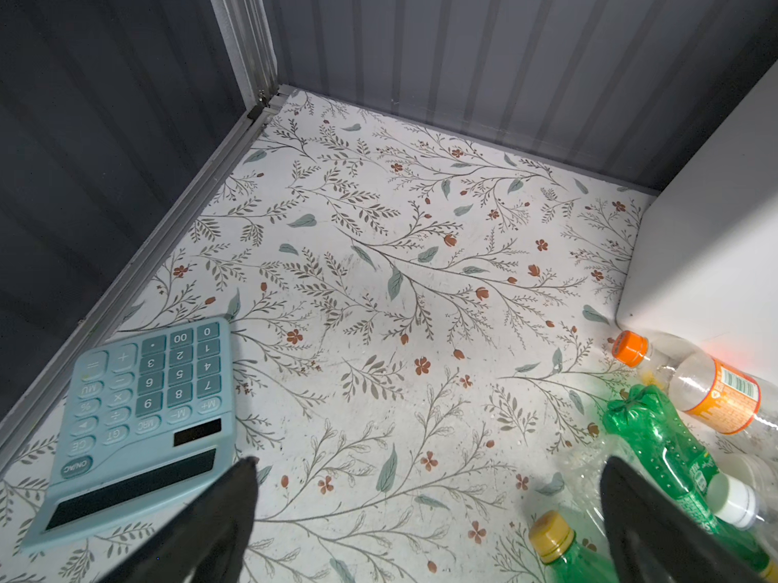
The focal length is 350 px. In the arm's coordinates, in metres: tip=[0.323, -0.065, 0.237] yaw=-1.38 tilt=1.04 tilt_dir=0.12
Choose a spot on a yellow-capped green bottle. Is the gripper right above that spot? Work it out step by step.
Yellow-capped green bottle: at (578, 568)
Spot straight below the gripper: (389, 505)
Offset right in the picture: about 0.136 m
Offset up in the picture: about -0.038 m
Picture right, in the arm's axes = (cos(yaw), sin(yaw)) = (cos(-1.38), sin(-1.38)) = (0.190, -0.982)
Picture up, in the arm's axes = (-sin(yaw), cos(yaw)) = (0.982, 0.190)
Move = offset right * picture right + offset up * picture up = 0.136 * (0.190, -0.982) + (-0.038) * (0.982, 0.190) = (-0.011, -0.141) m
Goal = tip + move = (0.323, -0.065) + (-0.011, -0.141) = (0.312, -0.206) m
Length of the move = sqrt((-0.011)^2 + (-0.141)^2) = 0.141 m
Lined up (within 0.02 m)? 0.141 >= 0.02, so no
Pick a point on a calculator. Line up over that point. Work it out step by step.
Calculator: at (147, 427)
Spot straight below the gripper: (389, 505)
Offset right in the picture: about -0.188 m
Offset up in the picture: about 0.049 m
Picture right, in the arm's axes = (cos(yaw), sin(yaw)) = (cos(-1.38), sin(-1.38)) = (0.190, -0.982)
Picture up, in the arm's axes = (-sin(yaw), cos(yaw)) = (0.982, 0.190)
Move = offset right * picture right + offset up * picture up = -0.188 * (0.190, -0.982) + 0.049 * (0.982, 0.190) = (0.012, 0.194) m
Goal = tip + move = (0.323, -0.065) + (0.012, 0.194) = (0.335, 0.129) m
Length of the move = sqrt(0.012^2 + 0.194^2) = 0.194 m
Already lined up (within 0.02 m)? 0.194 >= 0.02, so no
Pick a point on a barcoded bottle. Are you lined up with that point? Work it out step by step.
Barcoded bottle: at (739, 403)
Spot straight below the gripper: (389, 505)
Offset right in the picture: about 0.298 m
Offset up in the picture: about 0.068 m
Picture right, in the arm's axes = (cos(yaw), sin(yaw)) = (cos(-1.38), sin(-1.38)) = (0.190, -0.982)
Picture up, in the arm's axes = (-sin(yaw), cos(yaw)) = (0.982, 0.190)
Move = offset right * picture right + offset up * picture up = 0.298 * (0.190, -0.982) + 0.068 * (0.982, 0.190) = (0.123, -0.280) m
Goal = tip + move = (0.323, -0.065) + (0.123, -0.280) = (0.446, -0.345) m
Length of the move = sqrt(0.123^2 + (-0.280)^2) = 0.306 m
Lined up (within 0.02 m)? 0.306 >= 0.02, so no
